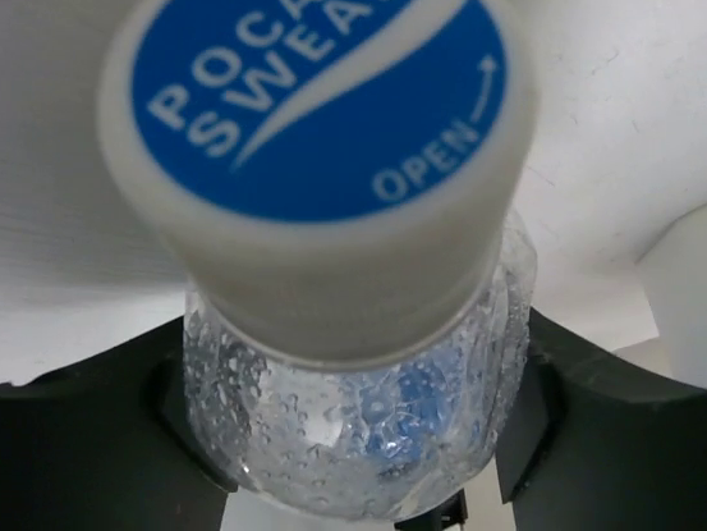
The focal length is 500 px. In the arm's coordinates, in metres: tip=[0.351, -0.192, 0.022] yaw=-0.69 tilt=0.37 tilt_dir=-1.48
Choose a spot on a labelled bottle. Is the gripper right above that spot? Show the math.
Labelled bottle: pixel (318, 95)
Where the gripper would land: (364, 255)
Error right in the picture ≈ -0.004 m
Error up in the picture ≈ 0.102 m
Picture right, in the arm's axes = (cos(yaw), sin(yaw)) = (cos(-0.69), sin(-0.69)) = (0.771, -0.637)
Picture up, in the arm's axes = (-sin(yaw), cos(yaw)) = (0.637, 0.771)
Move = error right × picture right + error up × picture up = -0.004 × (0.771, -0.637) + 0.102 × (0.637, 0.771) = (0.062, 0.081) m
Target = tip + move = (0.351, -0.192) + (0.062, 0.081) = (0.413, -0.111) m
Length of the move = √(0.062² + 0.081²) = 0.102 m
Lined up (within 0.02 m)? 0.102 ≥ 0.02, so no
